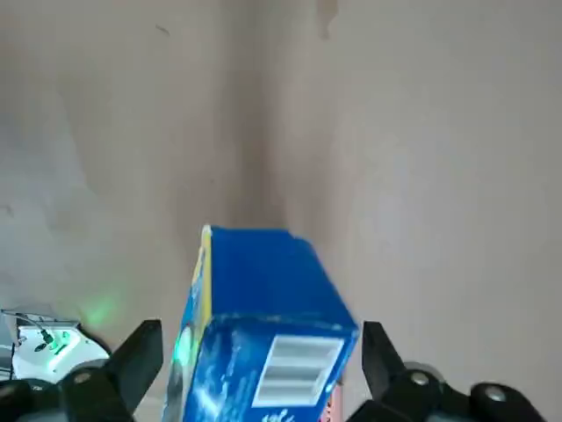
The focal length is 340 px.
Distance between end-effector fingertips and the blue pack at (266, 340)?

About 0.7 cm

